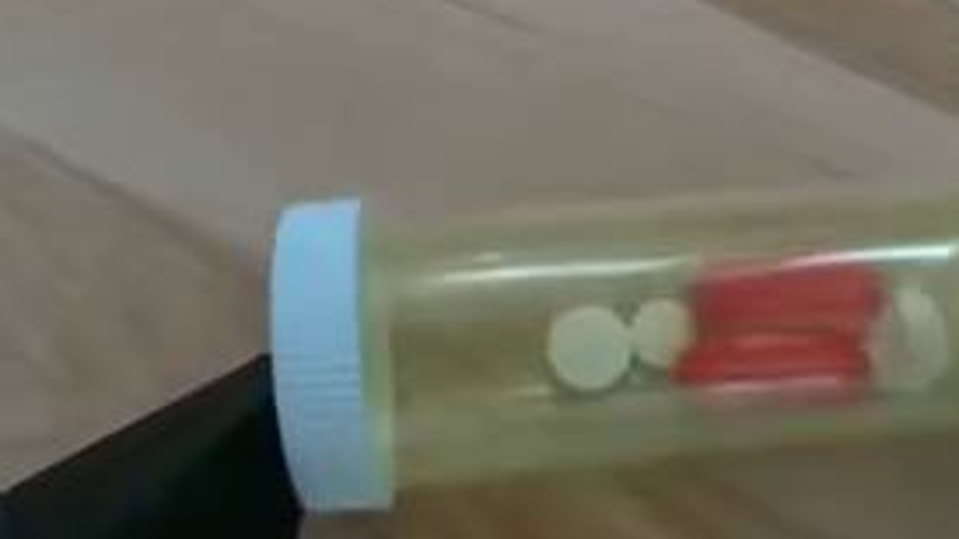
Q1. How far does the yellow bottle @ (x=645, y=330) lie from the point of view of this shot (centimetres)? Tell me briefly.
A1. Measured from the camera, the yellow bottle @ (x=645, y=330) is 9.5 cm away.

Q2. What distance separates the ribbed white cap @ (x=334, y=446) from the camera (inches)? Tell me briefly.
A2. The range from the camera to the ribbed white cap @ (x=334, y=446) is 3.6 in.

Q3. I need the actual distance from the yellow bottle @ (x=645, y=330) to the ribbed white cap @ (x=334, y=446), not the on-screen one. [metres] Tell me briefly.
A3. The yellow bottle @ (x=645, y=330) and the ribbed white cap @ (x=334, y=446) are 0.027 m apart.

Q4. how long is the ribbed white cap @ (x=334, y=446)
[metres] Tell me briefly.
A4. The length of the ribbed white cap @ (x=334, y=446) is about 0.026 m.

